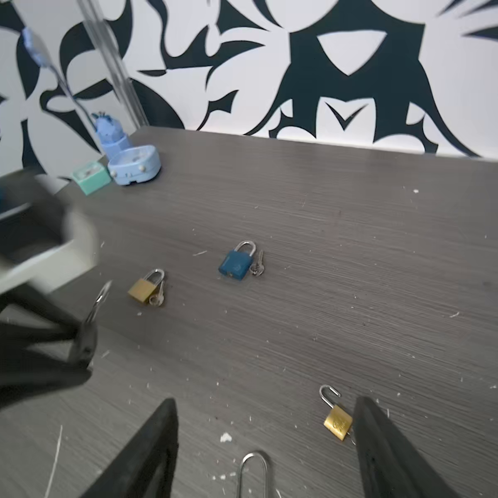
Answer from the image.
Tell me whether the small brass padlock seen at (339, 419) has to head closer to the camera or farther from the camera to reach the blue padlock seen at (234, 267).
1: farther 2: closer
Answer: 1: farther
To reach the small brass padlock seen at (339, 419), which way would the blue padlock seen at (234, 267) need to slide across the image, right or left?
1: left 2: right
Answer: 2: right
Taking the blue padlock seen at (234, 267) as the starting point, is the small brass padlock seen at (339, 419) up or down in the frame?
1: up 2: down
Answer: 2: down
